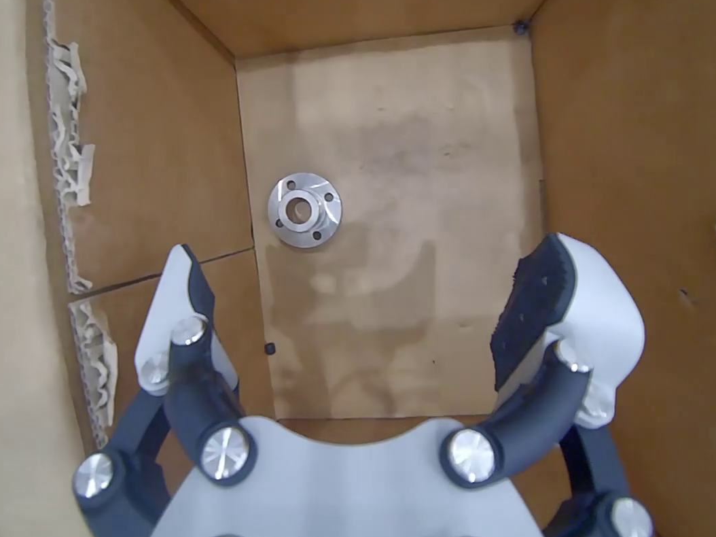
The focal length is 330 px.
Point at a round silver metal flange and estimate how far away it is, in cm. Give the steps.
Pixel: (305, 209)
Edge pixels: (304, 172), (304, 248)
Span in pixels = 248 - 172 = 76 px
Physical span ≈ 5.5 cm
Distance from the camera = focal length × physical span / span in pixels = 330 × 5.5 / 76 = 23.9 cm
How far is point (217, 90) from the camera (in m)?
0.217
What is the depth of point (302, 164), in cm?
24.5
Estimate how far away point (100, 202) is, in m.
0.121
